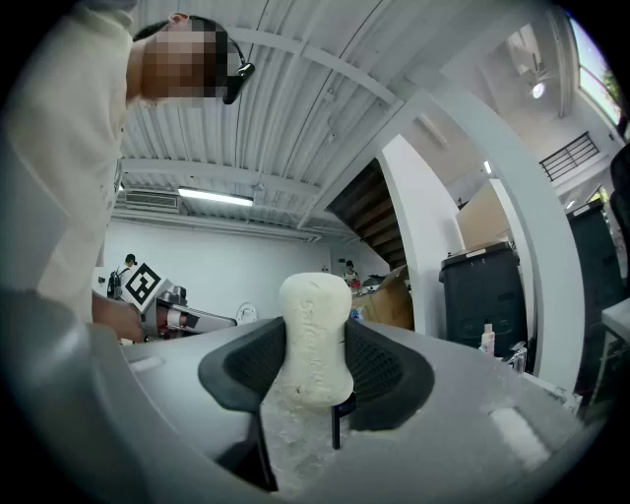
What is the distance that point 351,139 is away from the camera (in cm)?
145.1

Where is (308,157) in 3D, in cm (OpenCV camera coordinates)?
(-9.2, -113.6, 175.9)

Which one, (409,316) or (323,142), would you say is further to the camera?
(323,142)

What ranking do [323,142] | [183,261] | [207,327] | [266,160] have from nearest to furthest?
[207,327]
[323,142]
[266,160]
[183,261]

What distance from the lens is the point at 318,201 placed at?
2255mm

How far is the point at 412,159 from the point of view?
187.0cm

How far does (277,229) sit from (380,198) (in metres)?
1.986

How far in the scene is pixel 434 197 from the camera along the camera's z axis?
1.738m

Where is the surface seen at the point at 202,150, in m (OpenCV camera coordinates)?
(-1.387, -1.173, 1.370)

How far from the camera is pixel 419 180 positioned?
165.0cm

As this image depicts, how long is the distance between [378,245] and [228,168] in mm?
2785

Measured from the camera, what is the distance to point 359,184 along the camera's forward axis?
194.5 cm

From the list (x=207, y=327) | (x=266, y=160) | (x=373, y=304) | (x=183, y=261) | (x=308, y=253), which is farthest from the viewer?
(x=308, y=253)

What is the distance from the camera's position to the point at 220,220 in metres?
2.614

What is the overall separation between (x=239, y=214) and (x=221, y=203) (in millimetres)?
432

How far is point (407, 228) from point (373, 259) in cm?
269.9

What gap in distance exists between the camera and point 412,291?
1.025 meters

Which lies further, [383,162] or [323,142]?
[323,142]

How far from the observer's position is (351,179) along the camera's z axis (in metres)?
1.823

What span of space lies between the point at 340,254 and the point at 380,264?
1055 mm

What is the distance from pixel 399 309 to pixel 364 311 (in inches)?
12.09

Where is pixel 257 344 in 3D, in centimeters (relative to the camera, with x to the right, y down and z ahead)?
(-3.1, 5.2, 6.7)

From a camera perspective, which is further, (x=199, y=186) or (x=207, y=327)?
(x=199, y=186)
